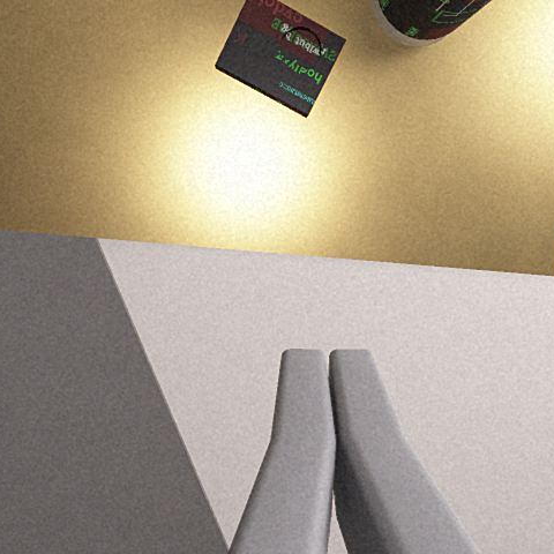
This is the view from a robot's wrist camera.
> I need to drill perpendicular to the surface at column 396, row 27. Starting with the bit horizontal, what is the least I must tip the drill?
0°.
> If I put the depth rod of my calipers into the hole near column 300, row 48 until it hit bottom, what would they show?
0.6 centimeters.
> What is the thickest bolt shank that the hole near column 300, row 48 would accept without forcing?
2.9 centimeters.
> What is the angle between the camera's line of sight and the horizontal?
81°.
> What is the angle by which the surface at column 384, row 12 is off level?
90°.
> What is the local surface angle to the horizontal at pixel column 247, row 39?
0°.
